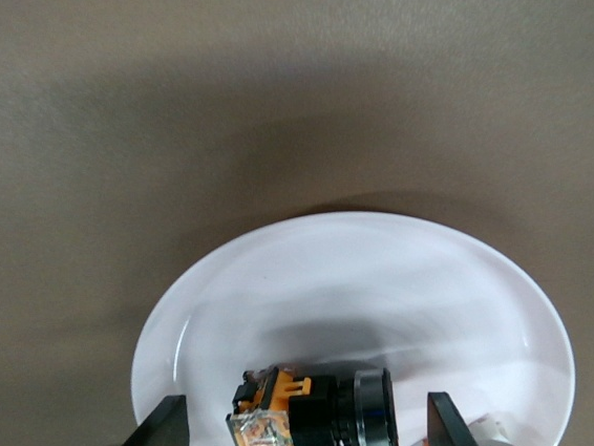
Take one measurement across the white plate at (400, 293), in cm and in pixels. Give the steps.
True size ≈ 17.4 cm
Edge pixels: (134, 358), (571, 355)
Size in pixels = sqrt((571 - 134)^2 + (358 - 355)^2) = 437 px
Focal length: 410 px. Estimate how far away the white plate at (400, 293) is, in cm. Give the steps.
Depth = focal length * true size / size in pixels = 410 * 17.4 / 437 = 16.3 cm
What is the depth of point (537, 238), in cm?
16.1
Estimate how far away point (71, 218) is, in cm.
15.7
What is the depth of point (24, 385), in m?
0.190
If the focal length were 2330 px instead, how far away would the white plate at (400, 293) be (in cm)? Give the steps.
Depth = focal length * true size / size in pixels = 2330 * 17.4 / 437 = 92.8 cm
